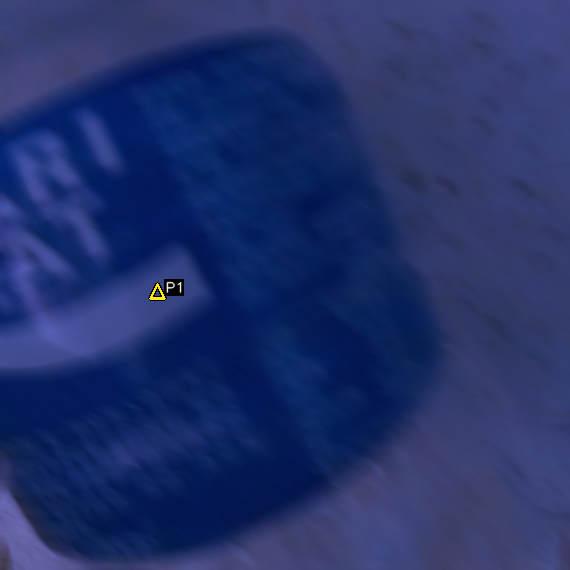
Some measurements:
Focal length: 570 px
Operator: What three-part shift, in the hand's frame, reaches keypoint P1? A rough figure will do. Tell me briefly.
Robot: Move 1cm left, 5cm up and 1cm back.
